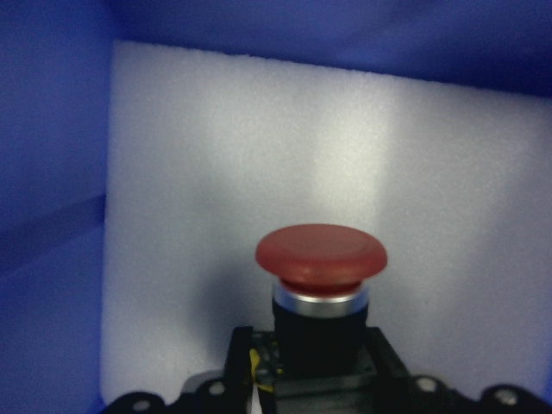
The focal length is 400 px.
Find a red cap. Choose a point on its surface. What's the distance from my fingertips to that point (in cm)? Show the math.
Where the fingertips would meet: pixel (307, 351), depth ≈ 16.0 cm
Red cap: pixel (316, 259), depth ≈ 12.3 cm
Ahead = object depth − fingertip depth = 12.3 − 16.0 = -3.7 cm
Right of the fingertips ≈ 0.0 cm
Down from the fingertips ≈ -4.2 cm
Total distance = √(ahead² + right² + down²) = √((-3.7)² + 0.0² + (-4.2)²) = 5.6 cm
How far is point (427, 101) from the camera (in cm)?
14.0
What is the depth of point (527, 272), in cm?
15.0
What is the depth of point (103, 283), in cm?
15.1
